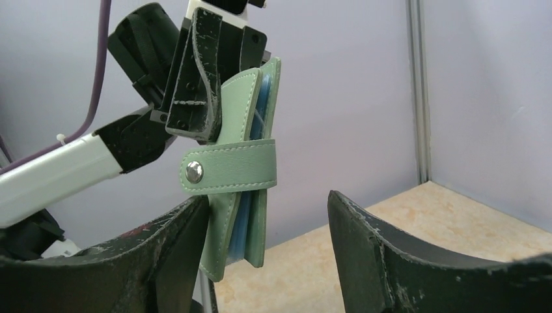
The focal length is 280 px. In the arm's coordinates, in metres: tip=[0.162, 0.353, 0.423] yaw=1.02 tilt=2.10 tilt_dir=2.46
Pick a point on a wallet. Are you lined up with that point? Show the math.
Wallet: at (236, 160)
Where the gripper would land, going straight down: (268, 197)
Offset right in the picture: about -0.009 m
Offset up in the picture: about -0.012 m (measured in the arm's xy plane; from this camera angle, the point appears above the landing spot)
Picture right, in the arm's axes = (cos(yaw), sin(yaw)) = (cos(1.02), sin(1.02)) = (0.523, 0.852)
Picture up, in the arm's axes = (-sin(yaw), cos(yaw)) = (-0.852, 0.523)
Move = offset right * picture right + offset up * picture up = -0.009 * (0.523, 0.852) + (-0.012) * (-0.852, 0.523) = (0.006, -0.014) m
Goal = tip + move = (0.162, 0.353) + (0.006, -0.014) = (0.168, 0.339) m
Distance to move = sqrt(0.006^2 + (-0.014)^2) = 0.015 m
Lined up (within 0.02 m)? 0.015 < 0.02, so yes
